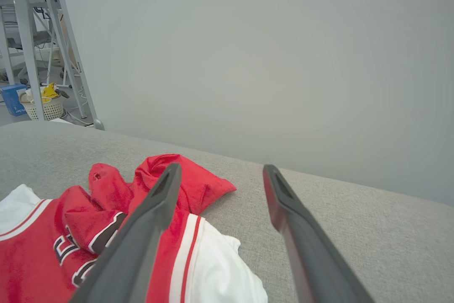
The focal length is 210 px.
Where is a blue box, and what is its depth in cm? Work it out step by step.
Position in the image: (10, 91)
Edge pixels: (12, 85), (19, 115)
Apparent size = sqrt((19 - 12)^2 + (115 - 85)^2) = 31 px
Real size ≈ 21.5 cm
Distance from the camera = focal length * real size / apparent size = 210 * 21.5 / 31 = 145.6 cm
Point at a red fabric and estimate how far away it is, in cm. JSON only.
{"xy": [10, 270], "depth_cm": 18.7}
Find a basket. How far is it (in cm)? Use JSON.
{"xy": [53, 108], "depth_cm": 134.5}
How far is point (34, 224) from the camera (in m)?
0.237
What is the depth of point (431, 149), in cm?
43.5
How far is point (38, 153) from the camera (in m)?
0.379
